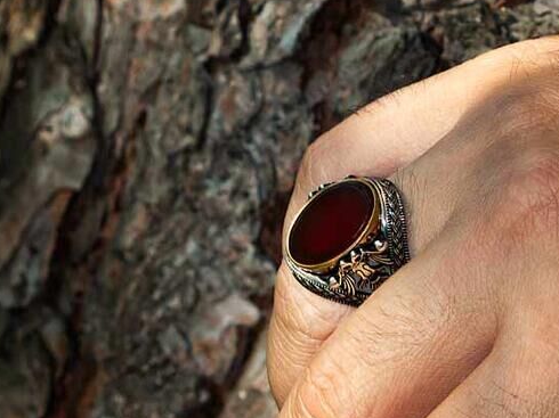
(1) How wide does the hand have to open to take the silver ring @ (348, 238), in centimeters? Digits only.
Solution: 2.1
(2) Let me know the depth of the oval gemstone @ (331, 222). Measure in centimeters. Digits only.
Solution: 27.6
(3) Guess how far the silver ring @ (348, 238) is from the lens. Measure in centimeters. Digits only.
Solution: 27.3
